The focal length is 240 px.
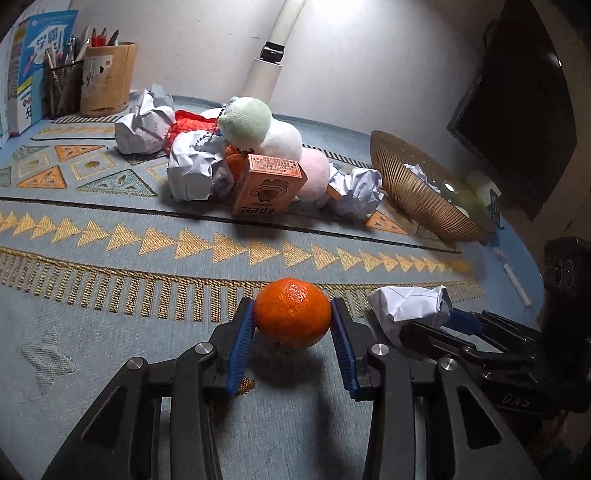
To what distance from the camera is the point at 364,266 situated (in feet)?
0.685

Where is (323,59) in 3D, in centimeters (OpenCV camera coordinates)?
(5.2, -32.3, 33.1)

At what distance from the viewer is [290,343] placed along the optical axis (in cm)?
10.4

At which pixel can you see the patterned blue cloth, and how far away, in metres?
[101,279], 0.108 metres

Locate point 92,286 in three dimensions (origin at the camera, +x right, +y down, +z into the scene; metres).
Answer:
(-0.123, 0.028, 0.101)

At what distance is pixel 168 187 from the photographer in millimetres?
186

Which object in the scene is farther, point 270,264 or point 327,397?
point 270,264

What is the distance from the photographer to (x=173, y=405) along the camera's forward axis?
48 mm

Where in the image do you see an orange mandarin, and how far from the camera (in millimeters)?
(293, 317), 99 millimeters

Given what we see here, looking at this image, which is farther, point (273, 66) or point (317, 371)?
point (273, 66)

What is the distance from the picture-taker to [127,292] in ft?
0.365

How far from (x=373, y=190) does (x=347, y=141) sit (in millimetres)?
273

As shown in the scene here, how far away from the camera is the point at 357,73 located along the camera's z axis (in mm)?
357

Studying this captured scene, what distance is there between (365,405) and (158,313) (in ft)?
0.444

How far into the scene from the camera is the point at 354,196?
0.728ft

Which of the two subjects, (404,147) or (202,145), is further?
(404,147)

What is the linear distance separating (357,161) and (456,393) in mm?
420

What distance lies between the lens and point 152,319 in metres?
0.109

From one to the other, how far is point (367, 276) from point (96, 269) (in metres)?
0.210
